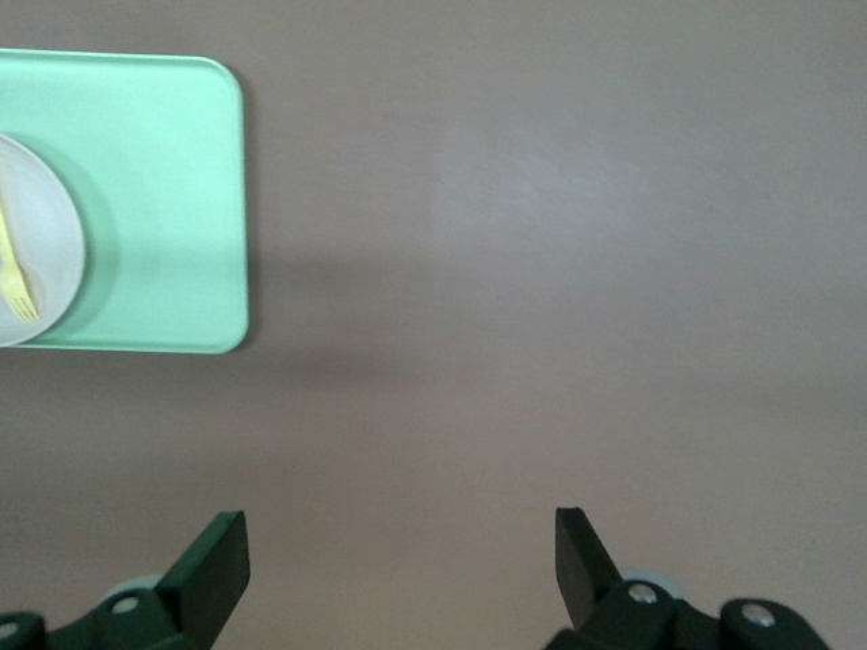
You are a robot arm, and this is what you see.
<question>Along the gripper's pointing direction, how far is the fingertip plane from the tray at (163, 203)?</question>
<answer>33.9 centimetres or so.</answer>
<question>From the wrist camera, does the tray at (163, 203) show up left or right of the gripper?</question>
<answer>Going by the photo, left.</answer>
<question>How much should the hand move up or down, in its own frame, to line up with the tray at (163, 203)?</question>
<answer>It's 13.6 centimetres up.</answer>
